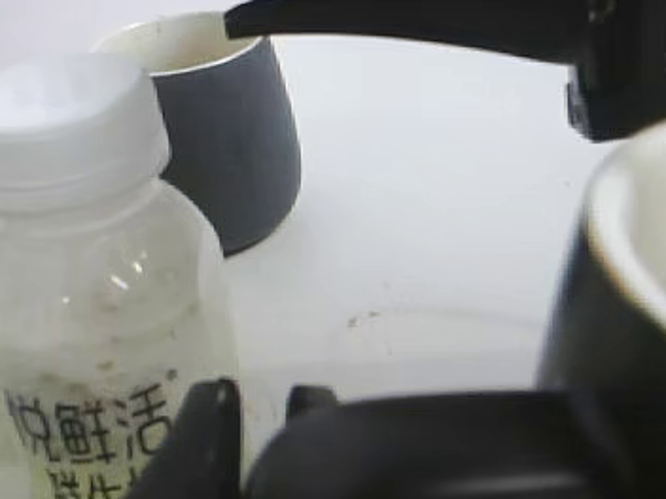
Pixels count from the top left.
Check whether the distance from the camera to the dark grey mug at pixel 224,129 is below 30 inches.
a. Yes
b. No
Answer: a
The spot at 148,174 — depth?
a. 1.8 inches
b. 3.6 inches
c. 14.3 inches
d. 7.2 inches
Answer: d
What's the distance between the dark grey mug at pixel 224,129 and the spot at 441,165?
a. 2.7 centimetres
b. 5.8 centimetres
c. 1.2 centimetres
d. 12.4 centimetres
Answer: d
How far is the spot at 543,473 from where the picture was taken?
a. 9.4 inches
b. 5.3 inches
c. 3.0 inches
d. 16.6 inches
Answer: c
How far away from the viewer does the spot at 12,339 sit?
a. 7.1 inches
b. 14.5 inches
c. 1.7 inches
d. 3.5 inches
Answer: a
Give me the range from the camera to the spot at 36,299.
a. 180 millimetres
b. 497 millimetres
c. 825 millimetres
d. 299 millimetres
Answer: a
